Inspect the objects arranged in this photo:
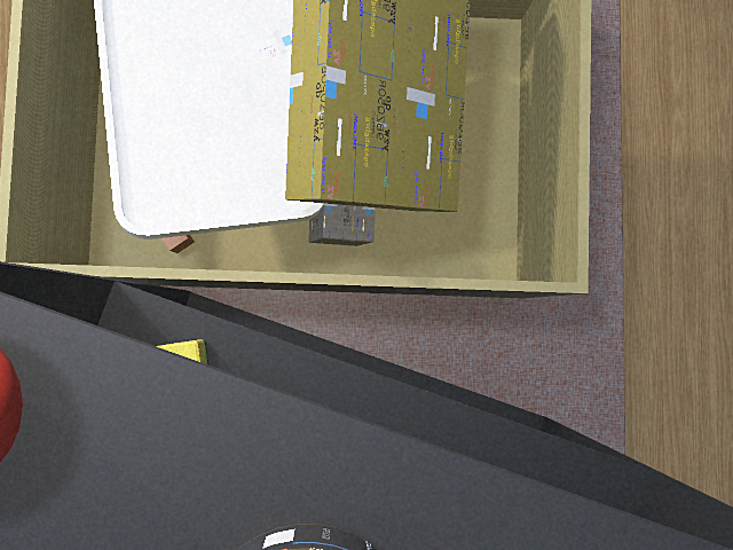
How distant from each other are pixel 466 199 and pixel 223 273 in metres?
0.383

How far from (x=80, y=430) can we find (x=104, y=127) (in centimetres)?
70.5

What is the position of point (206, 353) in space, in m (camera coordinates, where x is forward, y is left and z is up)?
(0.542, 0.138, -0.067)

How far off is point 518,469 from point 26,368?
1.401 ft

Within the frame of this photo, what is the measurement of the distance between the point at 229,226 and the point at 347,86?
18.4 centimetres

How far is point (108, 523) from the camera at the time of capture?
245mm

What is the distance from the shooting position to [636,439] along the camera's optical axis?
175.2cm

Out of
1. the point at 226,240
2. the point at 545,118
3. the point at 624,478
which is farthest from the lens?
the point at 226,240

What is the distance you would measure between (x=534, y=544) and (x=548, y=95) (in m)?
0.626

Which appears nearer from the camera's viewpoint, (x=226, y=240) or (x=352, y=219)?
(x=352, y=219)

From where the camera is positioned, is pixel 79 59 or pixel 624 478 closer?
pixel 624 478

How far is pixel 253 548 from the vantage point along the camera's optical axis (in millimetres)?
231

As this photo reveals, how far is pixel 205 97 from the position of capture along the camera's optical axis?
683 mm

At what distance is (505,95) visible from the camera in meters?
0.887

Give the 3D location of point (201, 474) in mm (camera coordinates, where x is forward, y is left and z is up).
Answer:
(248, 65, -79)

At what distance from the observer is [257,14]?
0.719 m

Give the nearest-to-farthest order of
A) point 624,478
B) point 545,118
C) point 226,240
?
point 624,478 < point 545,118 < point 226,240

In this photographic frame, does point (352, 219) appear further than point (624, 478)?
Yes

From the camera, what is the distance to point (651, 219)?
1791 millimetres

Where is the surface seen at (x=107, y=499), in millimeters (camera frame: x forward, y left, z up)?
(245, 102, -88)

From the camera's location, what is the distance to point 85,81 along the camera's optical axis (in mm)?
809

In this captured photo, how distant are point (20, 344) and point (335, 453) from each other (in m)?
0.132

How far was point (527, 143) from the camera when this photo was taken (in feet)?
2.771
